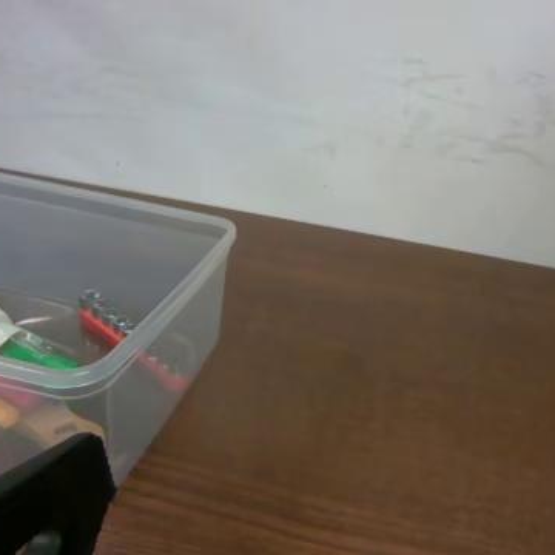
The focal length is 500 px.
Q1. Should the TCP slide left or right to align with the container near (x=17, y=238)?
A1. With respect to the fingers, the container near (x=17, y=238) is located on the left.

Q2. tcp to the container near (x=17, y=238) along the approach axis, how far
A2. In the gripper's forward direction, the gap from the tips to the container near (x=17, y=238) measures 29.7 centimeters.

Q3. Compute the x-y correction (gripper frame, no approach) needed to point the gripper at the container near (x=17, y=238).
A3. The alignment correction needed for the container near (x=17, y=238) in the tool frame is 26.1 centimeters left and 6.5 centimeters down.

